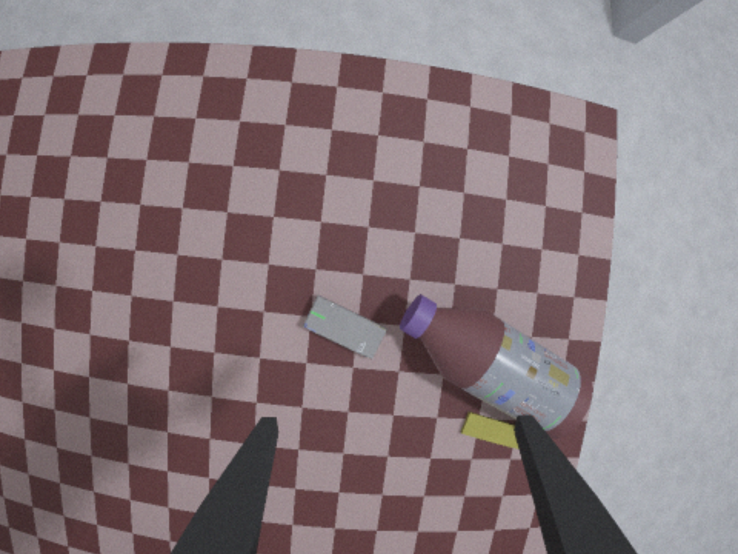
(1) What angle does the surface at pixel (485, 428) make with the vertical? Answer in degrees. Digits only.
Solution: 89
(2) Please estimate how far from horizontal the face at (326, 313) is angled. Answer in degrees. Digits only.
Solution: 1
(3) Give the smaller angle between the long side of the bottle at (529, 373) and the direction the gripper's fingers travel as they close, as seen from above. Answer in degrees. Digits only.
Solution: 31
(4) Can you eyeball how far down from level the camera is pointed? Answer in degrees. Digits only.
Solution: 84
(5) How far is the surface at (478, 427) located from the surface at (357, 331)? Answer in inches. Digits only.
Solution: 5
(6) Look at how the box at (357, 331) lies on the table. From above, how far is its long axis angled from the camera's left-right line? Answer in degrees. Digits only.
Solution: 26
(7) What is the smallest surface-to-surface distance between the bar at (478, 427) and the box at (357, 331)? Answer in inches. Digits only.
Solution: 4
